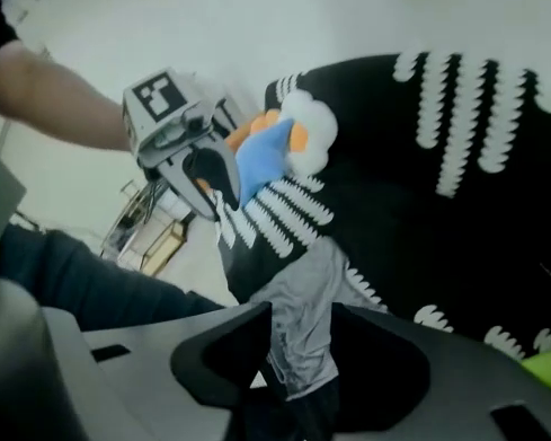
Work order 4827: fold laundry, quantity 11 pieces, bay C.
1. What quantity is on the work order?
11 pieces
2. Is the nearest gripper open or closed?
The nearest gripper is open, with a gap between its two black fingers.
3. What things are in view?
There is a black surface with a white leaf-like pattern, a grey cloth, a blue, white and orange soft item, a second gripper with a square marker, a person's arm and dark-clothed leg, and a bit of bright green at the edge.
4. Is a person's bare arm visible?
Yes, a bare arm reaches in from the left.
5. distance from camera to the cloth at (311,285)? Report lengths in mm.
Around 326 millimetres.
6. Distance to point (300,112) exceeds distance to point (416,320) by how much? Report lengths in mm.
Around 332 millimetres.
